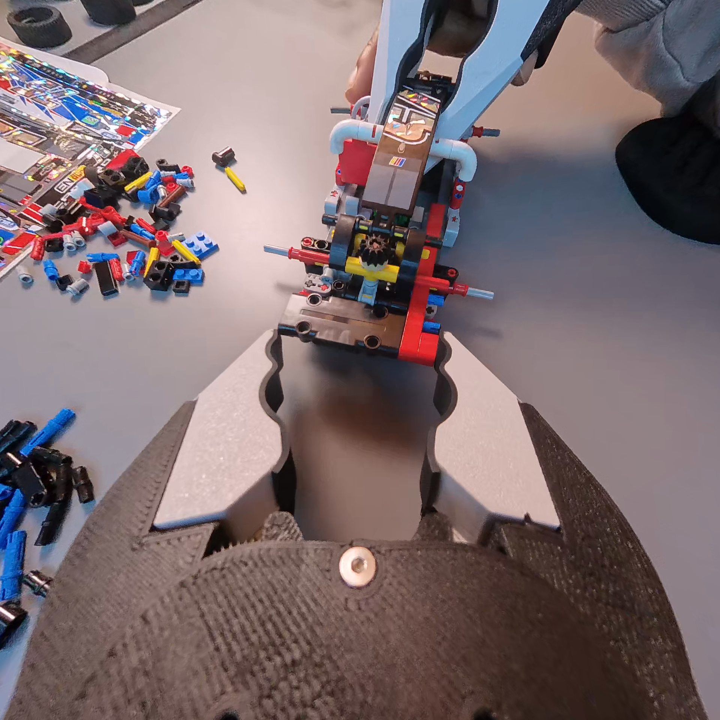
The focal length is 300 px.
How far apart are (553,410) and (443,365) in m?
0.099

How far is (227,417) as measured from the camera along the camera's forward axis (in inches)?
3.31

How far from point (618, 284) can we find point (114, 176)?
34.9 centimetres

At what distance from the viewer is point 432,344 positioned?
13.4 cm

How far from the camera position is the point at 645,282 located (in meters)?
0.204

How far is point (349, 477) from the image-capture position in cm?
14.6

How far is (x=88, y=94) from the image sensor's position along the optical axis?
0.800 ft

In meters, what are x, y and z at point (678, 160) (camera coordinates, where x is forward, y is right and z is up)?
(0.227, 0.240, 0.150)

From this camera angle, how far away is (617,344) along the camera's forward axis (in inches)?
7.24

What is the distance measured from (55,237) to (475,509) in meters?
0.270

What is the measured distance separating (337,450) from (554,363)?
5.28 inches

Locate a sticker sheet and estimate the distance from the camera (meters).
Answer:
[50,128], 0.225 meters

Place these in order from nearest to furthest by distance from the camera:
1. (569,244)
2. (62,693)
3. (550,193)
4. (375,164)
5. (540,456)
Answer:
1. (62,693)
2. (540,456)
3. (375,164)
4. (569,244)
5. (550,193)

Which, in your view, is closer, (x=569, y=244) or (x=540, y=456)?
(x=540, y=456)

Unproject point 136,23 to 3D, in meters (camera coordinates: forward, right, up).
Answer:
(0.301, -0.223, 0.336)

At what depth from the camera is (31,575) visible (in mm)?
120

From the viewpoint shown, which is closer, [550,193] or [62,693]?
[62,693]

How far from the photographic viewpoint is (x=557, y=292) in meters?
0.197
